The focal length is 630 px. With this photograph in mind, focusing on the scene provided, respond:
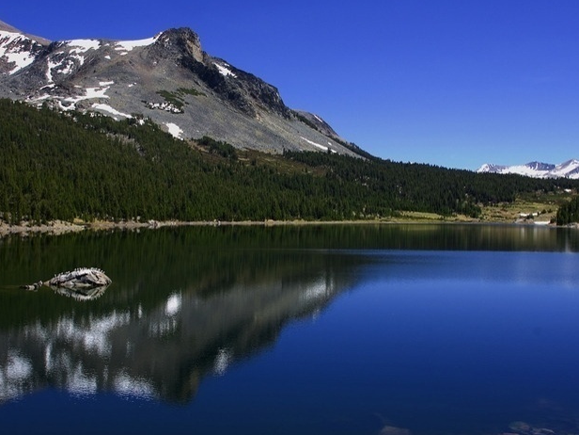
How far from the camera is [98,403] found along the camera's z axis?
73.5ft

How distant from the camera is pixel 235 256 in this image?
253 feet

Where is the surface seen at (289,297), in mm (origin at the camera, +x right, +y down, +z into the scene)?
(27, 6038, 48071)

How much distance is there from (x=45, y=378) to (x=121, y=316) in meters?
12.7

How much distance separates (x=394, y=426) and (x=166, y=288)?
32.1 m

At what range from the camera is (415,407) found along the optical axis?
22548 millimetres

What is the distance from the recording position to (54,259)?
66.5 metres

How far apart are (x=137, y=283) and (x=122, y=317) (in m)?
14.1

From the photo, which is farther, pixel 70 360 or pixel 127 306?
pixel 127 306

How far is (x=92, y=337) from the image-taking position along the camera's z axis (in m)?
32.0

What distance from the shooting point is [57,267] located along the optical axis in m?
59.1

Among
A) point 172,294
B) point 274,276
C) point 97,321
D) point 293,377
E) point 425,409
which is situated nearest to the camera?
point 425,409

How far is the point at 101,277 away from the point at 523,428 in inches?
1438

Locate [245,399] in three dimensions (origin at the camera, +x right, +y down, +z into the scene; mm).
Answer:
(-1605, 6665, 23193)

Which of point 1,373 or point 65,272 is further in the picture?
point 65,272

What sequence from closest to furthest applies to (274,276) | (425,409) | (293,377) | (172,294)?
(425,409) → (293,377) → (172,294) → (274,276)

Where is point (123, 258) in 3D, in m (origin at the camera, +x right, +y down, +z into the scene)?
(-18.54, 4.58, 70.50)

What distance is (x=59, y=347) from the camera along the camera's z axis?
98.0 feet

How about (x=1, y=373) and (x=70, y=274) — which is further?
(x=70, y=274)

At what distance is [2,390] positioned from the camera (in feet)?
77.6

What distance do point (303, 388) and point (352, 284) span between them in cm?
3162

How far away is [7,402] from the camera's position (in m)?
22.3

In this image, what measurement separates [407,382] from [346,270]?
4072cm
